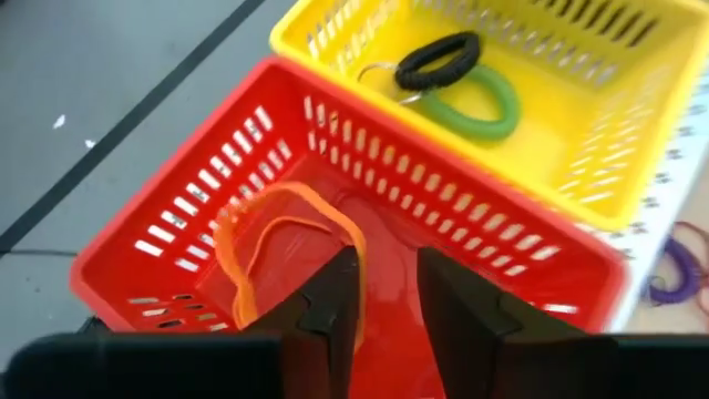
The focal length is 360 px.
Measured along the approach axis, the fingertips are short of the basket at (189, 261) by 4.8 centimetres.
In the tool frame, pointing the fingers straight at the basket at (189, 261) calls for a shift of 8.7 centimetres to the left and 2.6 centimetres down.
